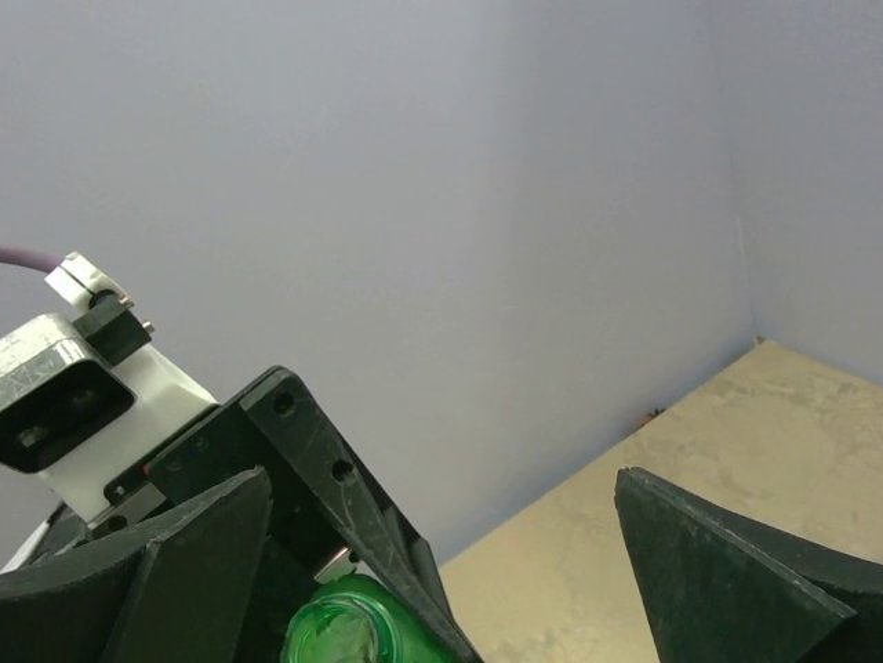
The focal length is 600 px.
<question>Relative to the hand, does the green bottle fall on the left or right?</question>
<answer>Left.</answer>
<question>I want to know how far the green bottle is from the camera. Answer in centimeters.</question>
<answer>Approx. 15.6 cm.</answer>
